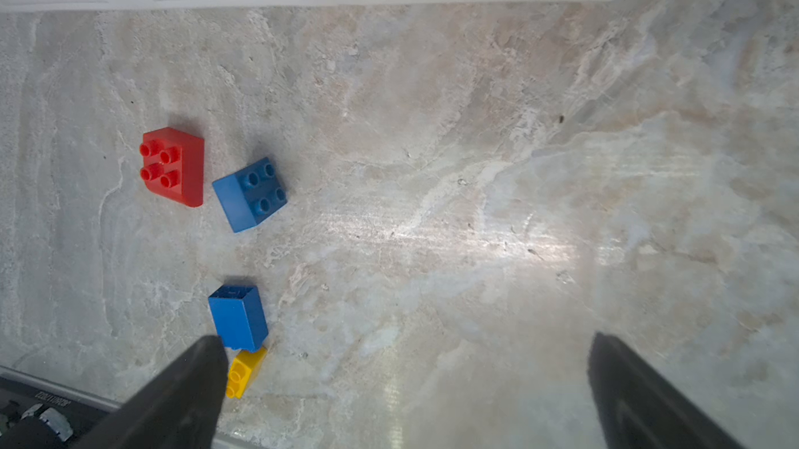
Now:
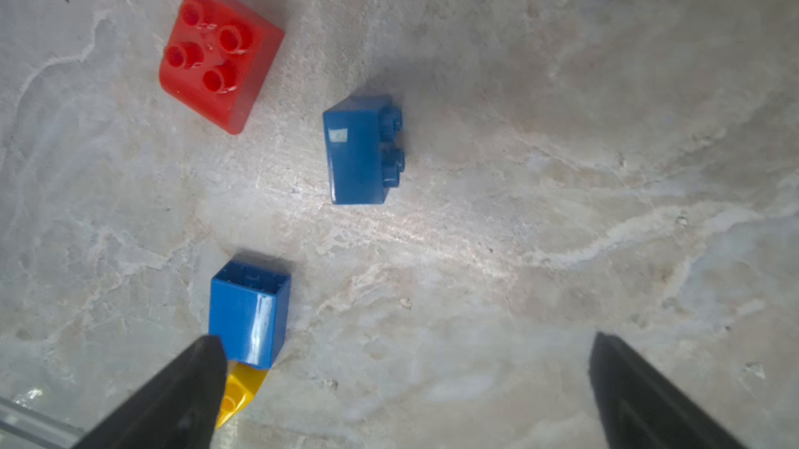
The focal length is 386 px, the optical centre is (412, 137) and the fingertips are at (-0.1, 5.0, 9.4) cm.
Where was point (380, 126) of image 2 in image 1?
[240, 182]
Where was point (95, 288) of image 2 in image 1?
[164, 323]
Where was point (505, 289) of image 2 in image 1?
[377, 261]
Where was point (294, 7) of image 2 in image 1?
[203, 123]
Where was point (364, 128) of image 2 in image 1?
[231, 185]
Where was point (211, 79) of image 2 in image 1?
[165, 182]
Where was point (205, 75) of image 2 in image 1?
[161, 180]
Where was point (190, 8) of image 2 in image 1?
[144, 147]
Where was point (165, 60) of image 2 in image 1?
[142, 178]
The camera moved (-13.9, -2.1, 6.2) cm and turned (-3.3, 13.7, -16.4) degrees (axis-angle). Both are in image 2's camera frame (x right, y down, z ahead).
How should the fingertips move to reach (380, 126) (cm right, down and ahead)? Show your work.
In image 1: (240, 182)
Lens distortion: small
Without the rotation = (240, 182) rotated by (3.3, -13.7, 16.4) degrees = (111, 92)
Parallax in x = 111 - 380 = -269 px
Pixels from centre = 111 - 412 = -301 px
Depth = (focal length × move right - pixels from centre × move ahead) / parallax = (386 × (-13.9) - (-301) × 6.2) / (-269) = (-5365.4 - (-1866.2)) / (-269) = -3499.2 / (-269) = 13.0 cm
Right of the camera = (x - centre x) × depth / focal length = (380 - 412) × 13.0 / 386 = -1.1 cm
Down from the camera = (y - centre y) × depth / focal length = (126 - 137) × 13.0 / 386 = -0.4 cm
From the fingertips = (right, down, depth) - fingertips = (-1.1, -0.4, 13.0) - (-0.1, 5.0, 9.4) = (-1.0, -5.4, 3.6) cm
Would closing now pinch that exact spot? no
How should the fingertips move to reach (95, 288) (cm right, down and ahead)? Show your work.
In image 1: (164, 323)
Lens distortion: small
Without the rotation = (164, 323) rotated by (3.3, -13.7, 16.4) degrees = (-38, 229)
Parallax in x = -38 - 95 = -133 px
Pixels from centre = -38 - 412 = -450 px
Depth = (focal length × move right - pixels from centre × move ahead) / parallax = (386 × (-13.9) - (-450) × 6.2) / (-133) = (-5365.4 - (-2790)) / (-133) = -2575.4 / (-133) = 19.4 cm
Right of the camera ≈ -15.9 cm
Down from the camera ≈ 7.1 cm
From the fingertips = (right, down, depth) - fingertips = (-15.9, 7.1, 19.4) - (-0.1, 5.0, 9.4) = (-15.8, 2.1, 10.0) cm
Would closing now pinch that exact spot? no
